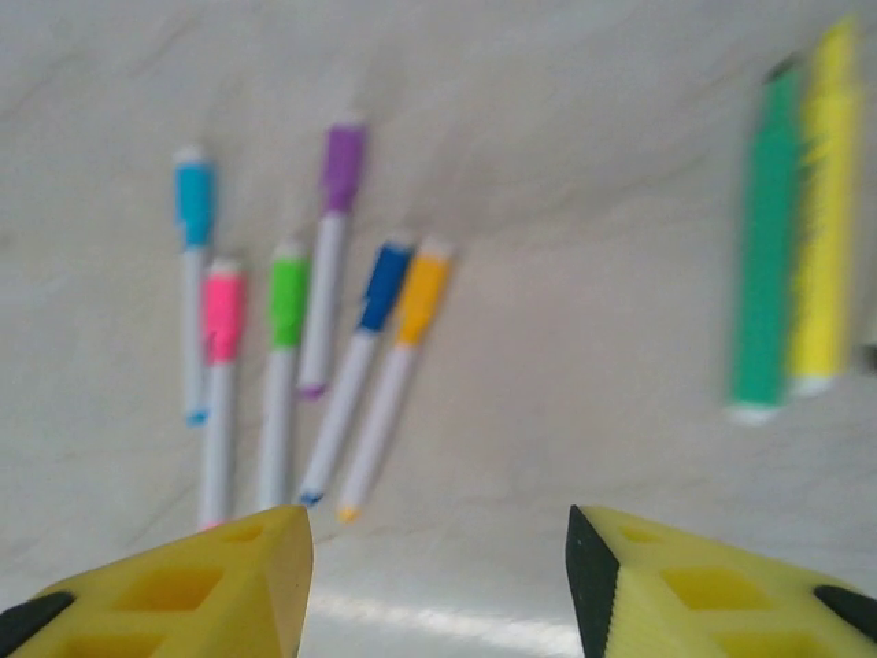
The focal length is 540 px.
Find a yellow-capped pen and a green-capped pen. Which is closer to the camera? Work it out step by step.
Yellow-capped pen: pixel (428, 274), depth ≈ 20.0 cm
Green-capped pen: pixel (777, 150), depth ≈ 17.8 cm
Compare the depths: 17.8 < 20.0
Answer: green-capped pen
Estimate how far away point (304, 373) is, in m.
0.213
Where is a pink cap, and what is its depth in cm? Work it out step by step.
Location: (224, 294)
Edges: (222, 361), (226, 258)
Span in the image = √((226 − 222)² + (361 − 258)²) = 103 px
True span ≈ 4.2 cm
Depth = focal length × true span ÷ span in the image = 540 × 4.2 ÷ 103 = 22.0 cm
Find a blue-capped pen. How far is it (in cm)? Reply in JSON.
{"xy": [393, 257], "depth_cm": 20.1}
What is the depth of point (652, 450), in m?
0.196
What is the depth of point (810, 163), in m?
0.176
